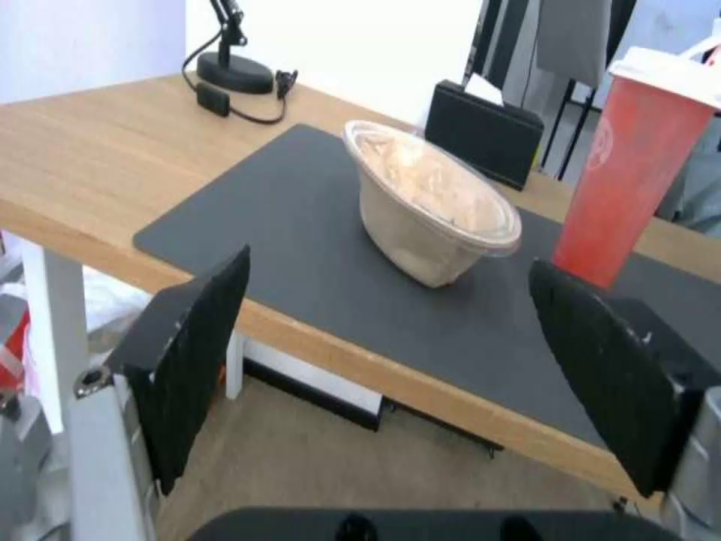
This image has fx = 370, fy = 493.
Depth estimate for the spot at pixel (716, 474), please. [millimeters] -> About 68 mm
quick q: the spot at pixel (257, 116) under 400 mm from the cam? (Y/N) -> N
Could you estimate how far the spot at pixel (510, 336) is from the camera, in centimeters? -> About 31.2 cm
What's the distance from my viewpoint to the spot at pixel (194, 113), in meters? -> About 0.514 m
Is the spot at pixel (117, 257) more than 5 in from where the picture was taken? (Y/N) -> Y
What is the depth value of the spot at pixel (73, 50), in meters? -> About 0.788 m
